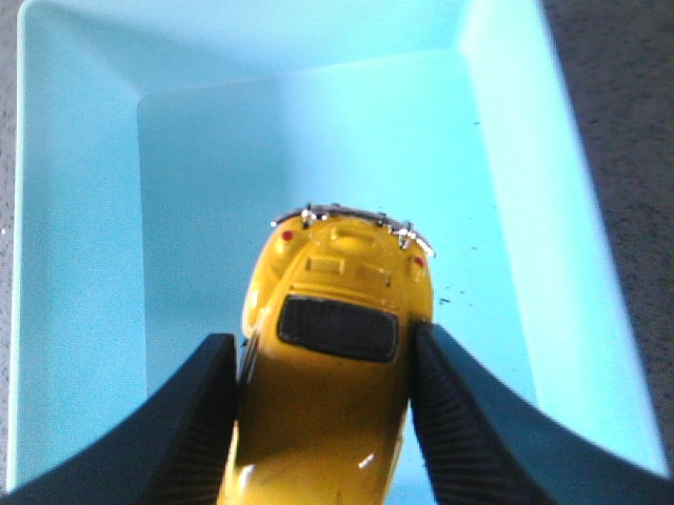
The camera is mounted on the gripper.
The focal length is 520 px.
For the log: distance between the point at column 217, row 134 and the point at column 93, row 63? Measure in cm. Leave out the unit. 8.0
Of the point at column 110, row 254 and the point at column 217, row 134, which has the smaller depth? point at column 110, row 254
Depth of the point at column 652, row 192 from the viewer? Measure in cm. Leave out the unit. 30.7
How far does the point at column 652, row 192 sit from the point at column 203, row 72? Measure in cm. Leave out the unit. 27.8
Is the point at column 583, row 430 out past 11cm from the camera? Yes.
